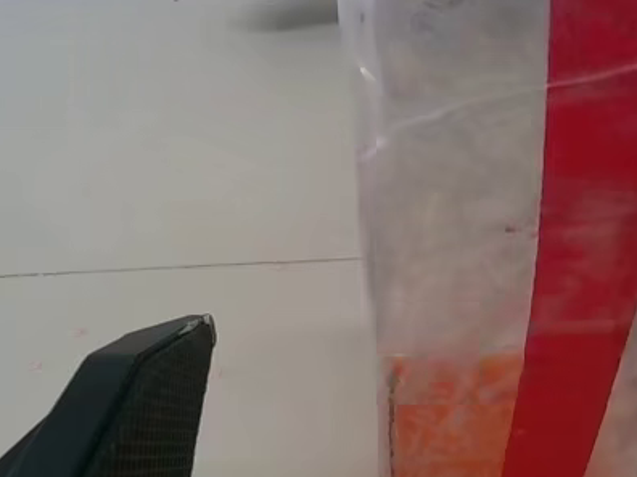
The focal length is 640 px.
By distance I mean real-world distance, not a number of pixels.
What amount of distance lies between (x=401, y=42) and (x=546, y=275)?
29 mm

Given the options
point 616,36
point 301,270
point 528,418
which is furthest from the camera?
point 301,270

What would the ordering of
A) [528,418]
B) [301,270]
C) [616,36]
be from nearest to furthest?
[616,36] < [528,418] < [301,270]

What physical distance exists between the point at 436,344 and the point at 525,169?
2.4cm

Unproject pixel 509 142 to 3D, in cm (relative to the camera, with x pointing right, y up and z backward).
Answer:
(1.9, 1.0, -6.3)

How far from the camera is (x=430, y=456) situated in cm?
8.8

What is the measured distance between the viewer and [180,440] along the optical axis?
0.278ft

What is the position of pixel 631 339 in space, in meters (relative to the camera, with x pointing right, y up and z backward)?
(0.037, -0.012, -0.072)

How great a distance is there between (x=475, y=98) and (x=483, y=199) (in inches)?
0.42

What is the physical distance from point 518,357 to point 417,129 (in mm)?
31

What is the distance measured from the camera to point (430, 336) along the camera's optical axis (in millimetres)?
76

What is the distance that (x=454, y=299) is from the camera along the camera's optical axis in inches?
2.83

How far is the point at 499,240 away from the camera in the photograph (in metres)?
0.068

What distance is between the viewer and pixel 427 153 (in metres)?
0.066

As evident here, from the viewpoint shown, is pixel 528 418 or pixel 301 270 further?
pixel 301 270

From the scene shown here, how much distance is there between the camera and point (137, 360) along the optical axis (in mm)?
76

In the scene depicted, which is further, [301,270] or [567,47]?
[301,270]

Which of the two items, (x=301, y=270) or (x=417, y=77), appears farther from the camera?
(x=301, y=270)

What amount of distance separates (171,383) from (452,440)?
38 millimetres

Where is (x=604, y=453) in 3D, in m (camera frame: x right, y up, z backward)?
(0.039, -0.030, -0.083)

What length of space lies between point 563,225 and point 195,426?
0.058m

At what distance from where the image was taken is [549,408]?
0.079m

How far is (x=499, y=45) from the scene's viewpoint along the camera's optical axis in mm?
60
